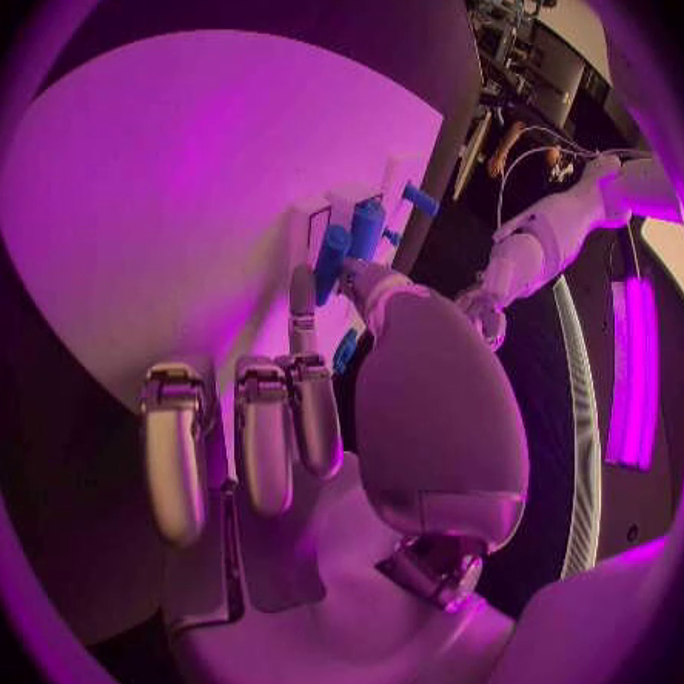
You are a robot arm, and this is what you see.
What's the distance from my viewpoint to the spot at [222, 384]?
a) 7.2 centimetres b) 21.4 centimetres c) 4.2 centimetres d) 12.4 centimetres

d) 12.4 centimetres

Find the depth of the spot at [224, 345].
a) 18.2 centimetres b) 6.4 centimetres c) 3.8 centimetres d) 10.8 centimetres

d) 10.8 centimetres

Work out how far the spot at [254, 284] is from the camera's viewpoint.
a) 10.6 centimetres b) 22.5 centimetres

a) 10.6 centimetres

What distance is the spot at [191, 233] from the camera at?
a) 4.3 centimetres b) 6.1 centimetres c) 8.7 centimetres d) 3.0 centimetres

b) 6.1 centimetres

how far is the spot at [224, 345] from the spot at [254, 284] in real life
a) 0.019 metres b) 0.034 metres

b) 0.034 metres

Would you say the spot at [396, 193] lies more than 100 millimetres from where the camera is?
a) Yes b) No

a) Yes

